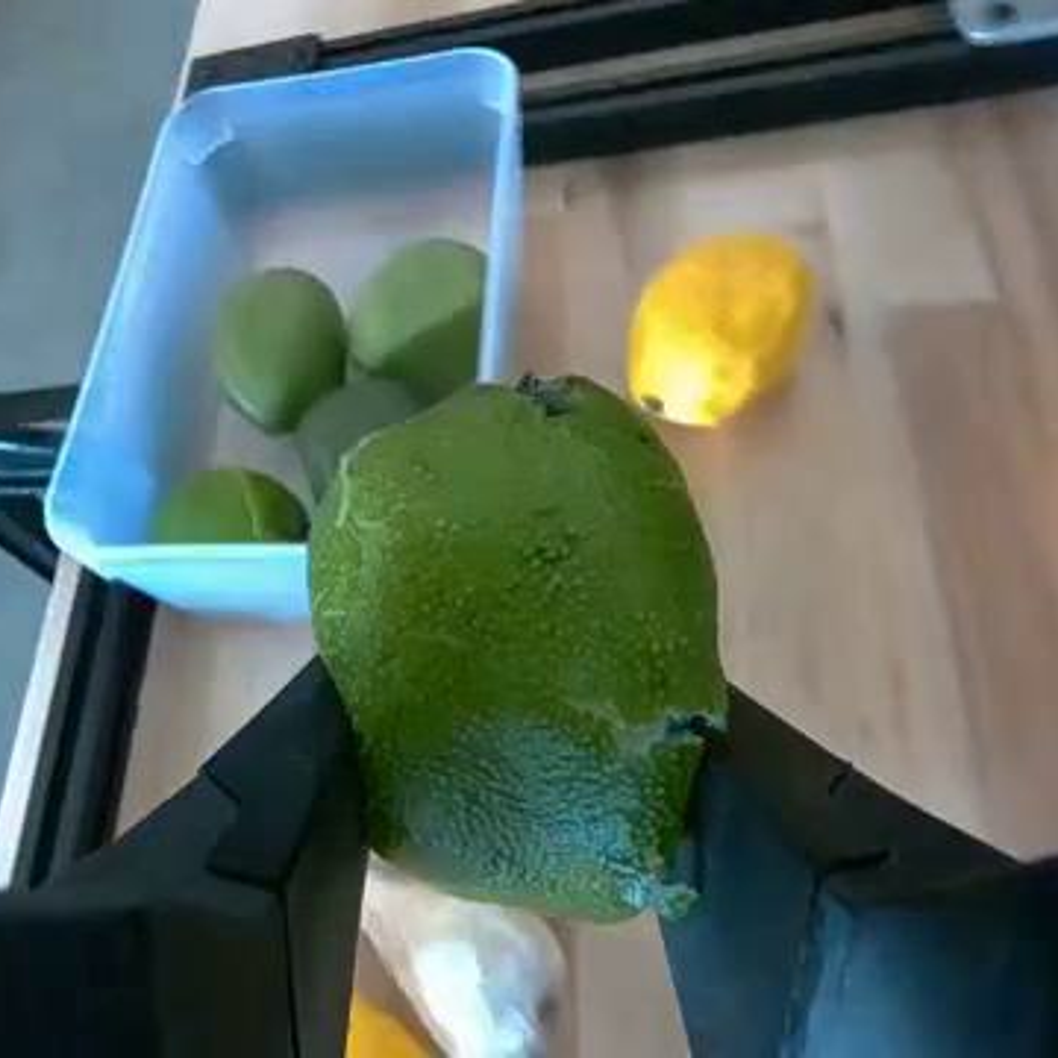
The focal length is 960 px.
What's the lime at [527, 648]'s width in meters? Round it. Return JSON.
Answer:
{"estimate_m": 0.03}
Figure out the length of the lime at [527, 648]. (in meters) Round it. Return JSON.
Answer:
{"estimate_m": 0.05}
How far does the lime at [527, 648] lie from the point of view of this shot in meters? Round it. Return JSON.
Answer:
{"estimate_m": 0.08}
